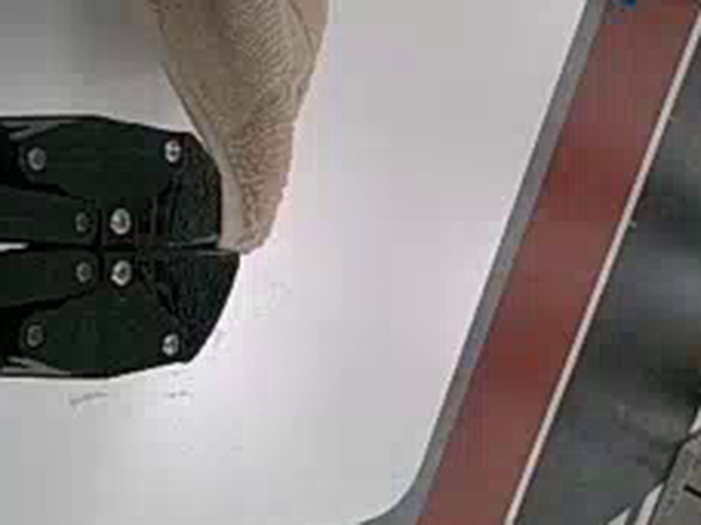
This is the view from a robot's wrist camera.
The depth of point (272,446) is 0.438m.
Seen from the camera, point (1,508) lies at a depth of 0.328m.
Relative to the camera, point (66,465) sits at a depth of 0.341m.
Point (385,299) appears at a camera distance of 0.463m.
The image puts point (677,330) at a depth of 4.358m.
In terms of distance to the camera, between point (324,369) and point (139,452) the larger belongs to point (324,369).
